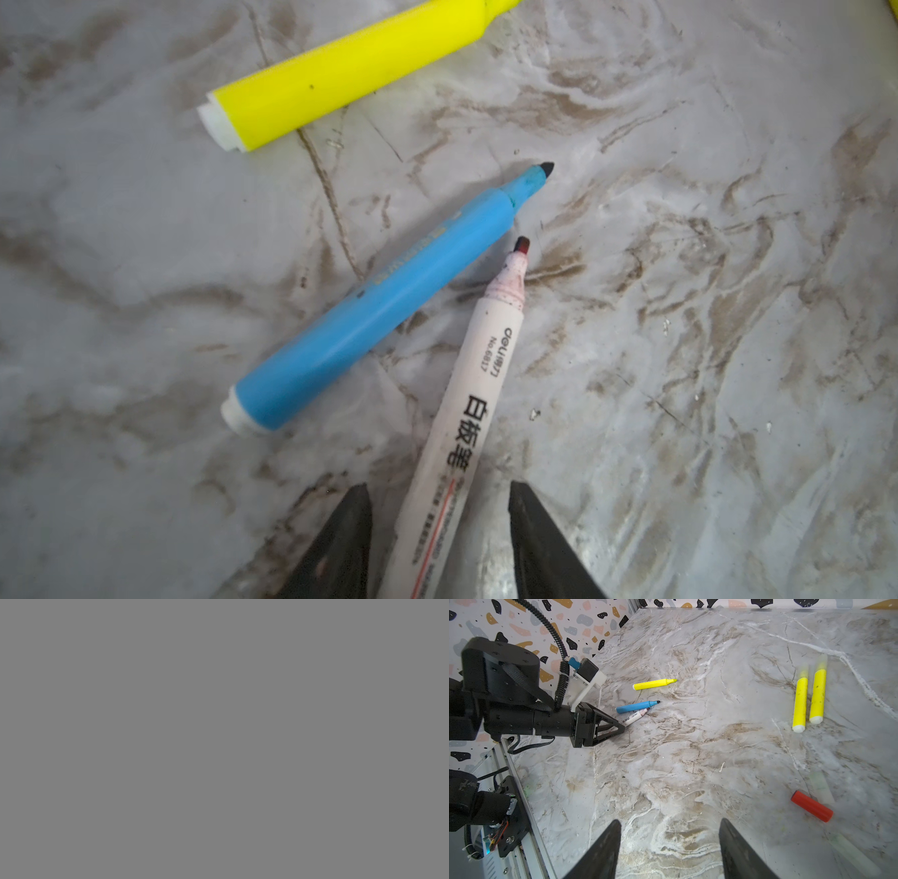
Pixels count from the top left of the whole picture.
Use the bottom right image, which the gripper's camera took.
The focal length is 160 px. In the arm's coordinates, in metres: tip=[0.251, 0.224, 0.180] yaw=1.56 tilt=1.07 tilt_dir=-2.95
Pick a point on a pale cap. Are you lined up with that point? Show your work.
Pale cap: at (821, 787)
Where the gripper would land, going straight down: (707, 837)
Error right in the image: about 0.151 m
Error up in the image: about 0.049 m
Image right, in the arm's axes = (cos(yaw), sin(yaw)) = (cos(1.56), sin(1.56)) = (0.011, 1.000)
Image up, in the arm's axes = (-sin(yaw), cos(yaw)) = (-1.000, 0.011)
Move = error right * image right + error up * image up = 0.151 * (0.011, 1.000) + 0.049 * (-1.000, 0.011) = (-0.047, 0.152) m
Goal = tip + move = (0.251, 0.224) + (-0.047, 0.152) = (0.204, 0.376) m
Length of the move = sqrt((-0.047)^2 + 0.152^2) = 0.159 m
Lined up (within 0.02 m)? 0.159 >= 0.02, so no
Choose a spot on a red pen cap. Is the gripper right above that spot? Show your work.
Red pen cap: at (812, 809)
Where the gripper would land, going straight down: (707, 837)
Error right in the image: about 0.132 m
Error up in the image: about 0.025 m
Image right, in the arm's axes = (cos(yaw), sin(yaw)) = (cos(1.56), sin(1.56)) = (0.011, 1.000)
Image up, in the arm's axes = (-sin(yaw), cos(yaw)) = (-1.000, 0.011)
Move = error right * image right + error up * image up = 0.132 * (0.011, 1.000) + 0.025 * (-1.000, 0.011) = (-0.024, 0.132) m
Goal = tip + move = (0.251, 0.224) + (-0.024, 0.132) = (0.227, 0.356) m
Length of the move = sqrt((-0.024)^2 + 0.132^2) = 0.134 m
Lined up (within 0.02 m)? 0.134 >= 0.02, so no
